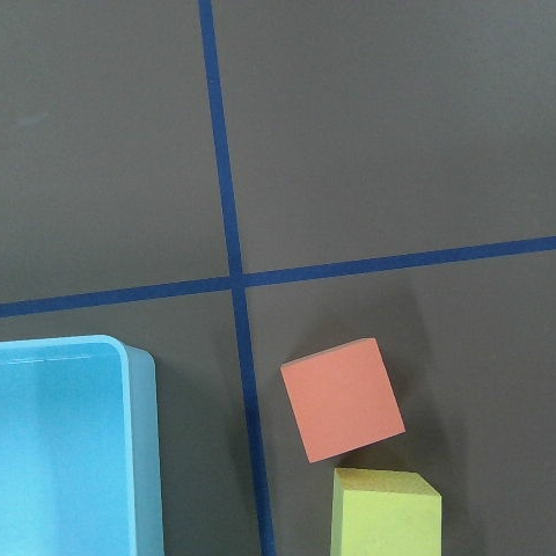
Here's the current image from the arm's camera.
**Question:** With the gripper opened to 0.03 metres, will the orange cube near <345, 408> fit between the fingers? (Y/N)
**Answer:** N

